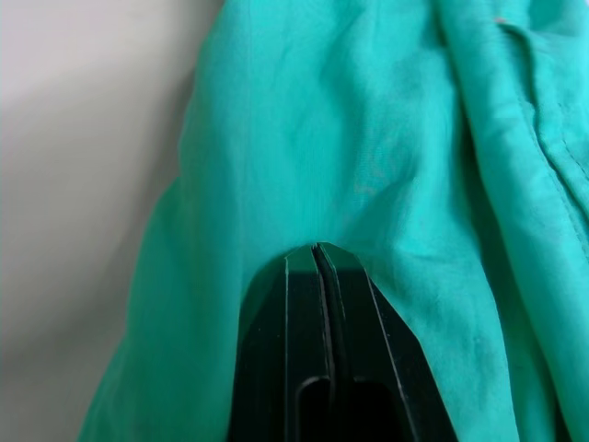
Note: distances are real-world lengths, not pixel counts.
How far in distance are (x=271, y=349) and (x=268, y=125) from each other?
6.0 cm

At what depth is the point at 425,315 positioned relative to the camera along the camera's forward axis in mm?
84

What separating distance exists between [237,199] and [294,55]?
5.4 cm

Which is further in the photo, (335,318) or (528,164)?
(528,164)

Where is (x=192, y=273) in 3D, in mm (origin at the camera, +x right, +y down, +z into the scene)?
(-20, 11, 70)

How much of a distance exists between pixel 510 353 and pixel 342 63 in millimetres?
92

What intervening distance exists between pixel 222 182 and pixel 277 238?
21mm

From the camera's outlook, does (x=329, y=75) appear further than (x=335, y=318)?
Yes

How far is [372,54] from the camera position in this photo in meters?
0.111

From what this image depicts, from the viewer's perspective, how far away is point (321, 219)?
0.317 ft

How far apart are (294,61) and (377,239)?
0.058 m

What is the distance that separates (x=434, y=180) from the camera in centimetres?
10.2

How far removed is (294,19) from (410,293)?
88mm

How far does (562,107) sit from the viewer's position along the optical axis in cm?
11.5

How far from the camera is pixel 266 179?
93 mm

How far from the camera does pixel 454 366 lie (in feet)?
0.263

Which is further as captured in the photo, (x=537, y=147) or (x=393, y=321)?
(x=537, y=147)

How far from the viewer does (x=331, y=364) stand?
0.059m

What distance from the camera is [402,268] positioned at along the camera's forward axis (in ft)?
0.288

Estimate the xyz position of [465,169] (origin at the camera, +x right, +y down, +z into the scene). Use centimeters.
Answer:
(5.2, -1.5, 10.8)

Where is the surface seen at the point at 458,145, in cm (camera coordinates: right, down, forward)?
(5.0, -2.2, 10.9)
